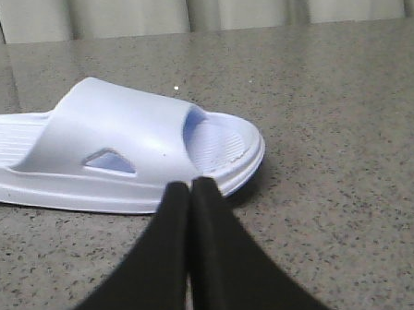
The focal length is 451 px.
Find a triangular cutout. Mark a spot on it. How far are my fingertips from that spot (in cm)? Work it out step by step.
Where the fingertips would meet: pixel (194, 212), depth ≈ 11.7 cm
Triangular cutout: pixel (110, 159), depth ≈ 26.4 cm
Ahead = object depth - fingertip depth = 26.4 - 11.7 = 14.7 cm
Right of the fingertips ≈ -4.8 cm
Down from the fingertips ≈ 0.9 cm
Total distance = √(ahead² + right² + down²) = √(14.7² + (-4.8)² + 0.9²) = 15.5 cm
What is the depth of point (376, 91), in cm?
39.9
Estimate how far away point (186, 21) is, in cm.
63.7
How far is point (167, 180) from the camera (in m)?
0.253
